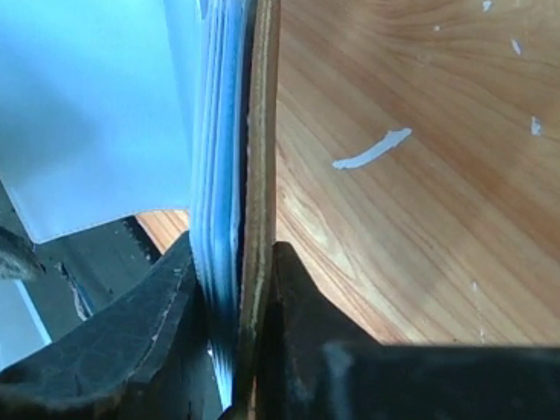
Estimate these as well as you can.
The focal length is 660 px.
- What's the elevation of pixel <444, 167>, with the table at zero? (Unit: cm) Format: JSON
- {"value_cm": 0.0}
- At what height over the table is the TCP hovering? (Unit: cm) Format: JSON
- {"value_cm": 6.8}
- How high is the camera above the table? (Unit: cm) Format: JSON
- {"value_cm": 16.0}
